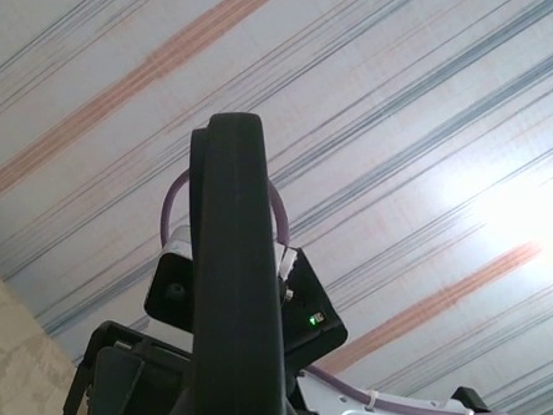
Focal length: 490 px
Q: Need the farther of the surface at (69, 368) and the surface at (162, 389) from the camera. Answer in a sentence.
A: Of the surface at (69, 368) and the surface at (162, 389), the more remote from the camera is the surface at (69, 368).
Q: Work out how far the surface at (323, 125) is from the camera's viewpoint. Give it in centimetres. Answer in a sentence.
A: In camera coordinates, the surface at (323, 125) has a depth of 70.1 centimeters.
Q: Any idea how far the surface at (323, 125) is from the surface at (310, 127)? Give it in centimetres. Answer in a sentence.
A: The real-world distance between the surface at (323, 125) and the surface at (310, 127) is approximately 1.8 centimeters.
